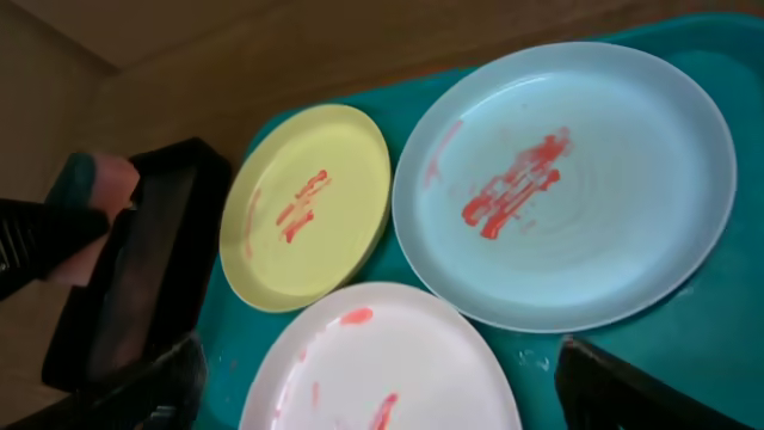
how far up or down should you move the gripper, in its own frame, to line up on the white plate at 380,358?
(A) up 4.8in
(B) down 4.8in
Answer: (B) down 4.8in
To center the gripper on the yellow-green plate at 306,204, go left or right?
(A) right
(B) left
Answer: (B) left
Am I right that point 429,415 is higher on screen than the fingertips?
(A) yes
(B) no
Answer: (B) no
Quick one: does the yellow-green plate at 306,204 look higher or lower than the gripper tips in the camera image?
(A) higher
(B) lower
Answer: (A) higher
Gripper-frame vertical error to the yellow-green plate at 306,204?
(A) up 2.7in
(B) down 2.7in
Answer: (B) down 2.7in
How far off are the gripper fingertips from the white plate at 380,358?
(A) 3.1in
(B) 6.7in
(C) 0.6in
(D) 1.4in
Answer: (B) 6.7in
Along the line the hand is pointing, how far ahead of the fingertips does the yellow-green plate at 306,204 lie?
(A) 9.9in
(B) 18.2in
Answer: (A) 9.9in
